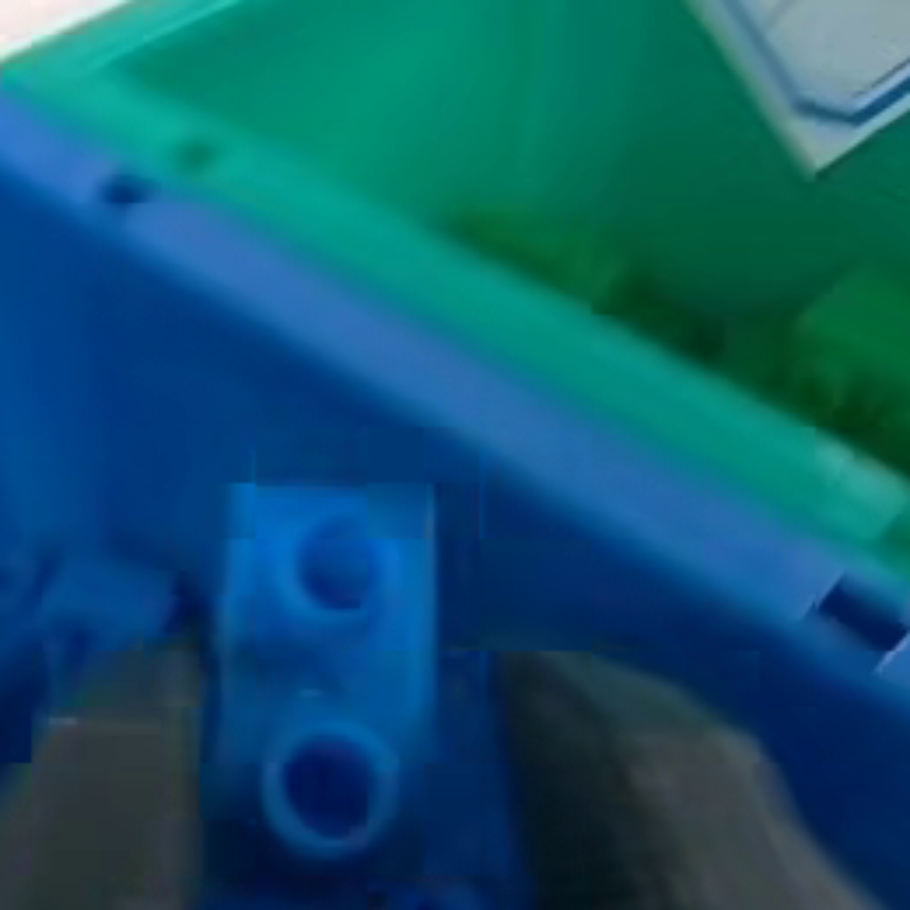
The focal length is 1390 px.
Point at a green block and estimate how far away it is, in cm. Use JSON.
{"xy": [453, 50], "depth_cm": 22.8}
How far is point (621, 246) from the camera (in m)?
0.247
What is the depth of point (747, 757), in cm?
7.4
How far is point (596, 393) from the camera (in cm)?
13.4
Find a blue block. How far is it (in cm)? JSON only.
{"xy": [320, 750], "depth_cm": 9.7}
